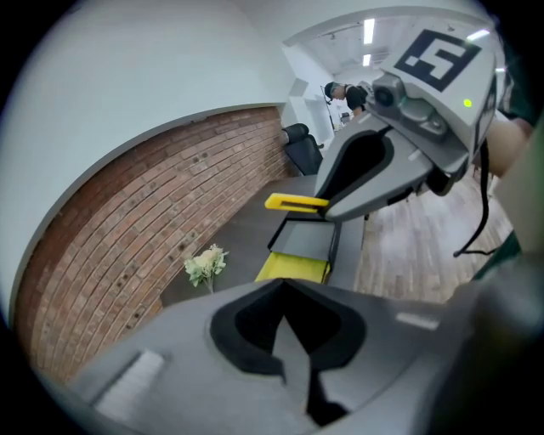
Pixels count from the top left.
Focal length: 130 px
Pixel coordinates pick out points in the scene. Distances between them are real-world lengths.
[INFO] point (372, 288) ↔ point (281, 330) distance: 918 millimetres
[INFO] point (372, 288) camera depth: 764 millimetres
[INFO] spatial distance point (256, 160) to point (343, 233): 918 millimetres
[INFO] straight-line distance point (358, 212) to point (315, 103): 2554 millimetres
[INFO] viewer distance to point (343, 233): 428 millimetres
